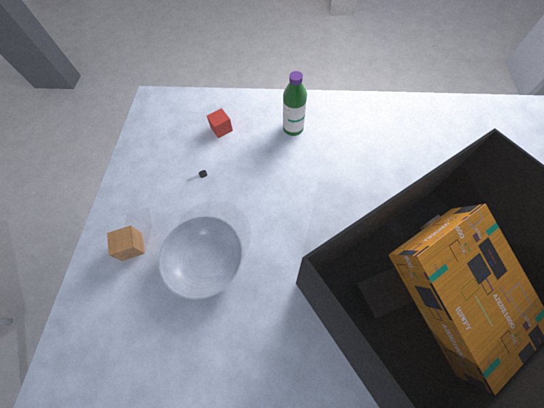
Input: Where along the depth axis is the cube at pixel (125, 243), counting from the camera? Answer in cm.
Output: 57.3 centimetres.
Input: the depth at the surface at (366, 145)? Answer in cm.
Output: 72.2 centimetres.
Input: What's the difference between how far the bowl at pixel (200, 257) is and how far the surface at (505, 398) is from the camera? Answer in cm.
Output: 23.4 centimetres.
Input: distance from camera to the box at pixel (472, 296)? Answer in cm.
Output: 39.1 centimetres.
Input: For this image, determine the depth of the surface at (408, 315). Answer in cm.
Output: 53.9 centimetres.
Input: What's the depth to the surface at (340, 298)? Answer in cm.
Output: 55.7 centimetres.
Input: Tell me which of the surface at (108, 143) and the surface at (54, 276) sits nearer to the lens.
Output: The surface at (54, 276).
